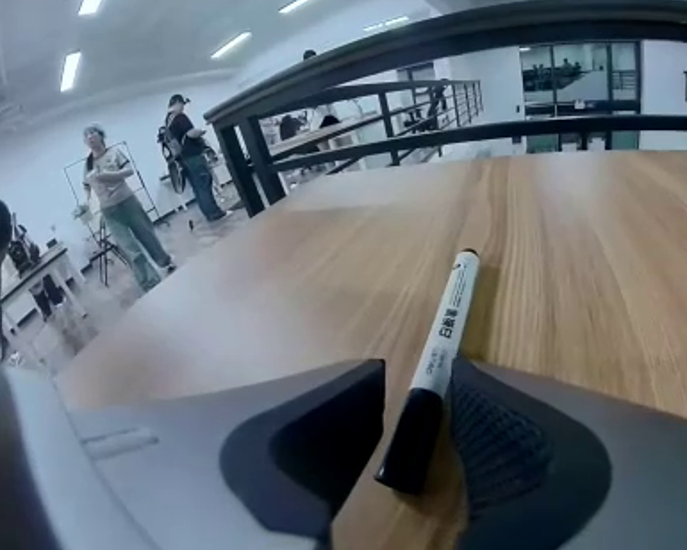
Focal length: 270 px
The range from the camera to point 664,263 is 3.8 in.
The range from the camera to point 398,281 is 7.7 in.
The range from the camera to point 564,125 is 13.8 in.
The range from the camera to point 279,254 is 12.0 in.
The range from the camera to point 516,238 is 7.2 in.
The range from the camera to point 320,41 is 150.7 in.
